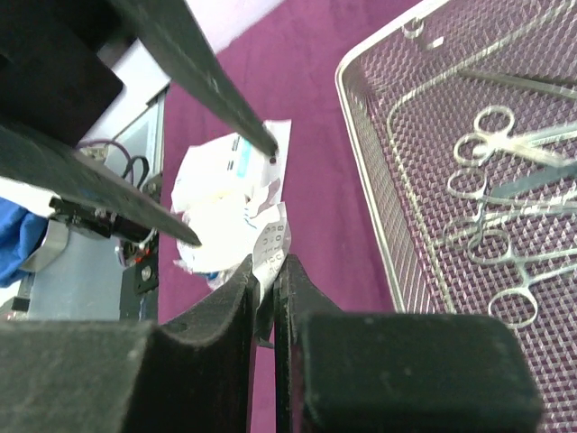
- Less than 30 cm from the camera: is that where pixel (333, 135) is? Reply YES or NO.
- NO
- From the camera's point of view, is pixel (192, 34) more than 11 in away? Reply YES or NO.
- NO
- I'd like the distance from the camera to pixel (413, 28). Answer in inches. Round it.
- 11 in or so.
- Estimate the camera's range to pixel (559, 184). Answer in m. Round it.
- It's about 0.24 m away.
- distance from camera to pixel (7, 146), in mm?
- Close to 109 mm.
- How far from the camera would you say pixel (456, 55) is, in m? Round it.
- I'd say 0.32 m.
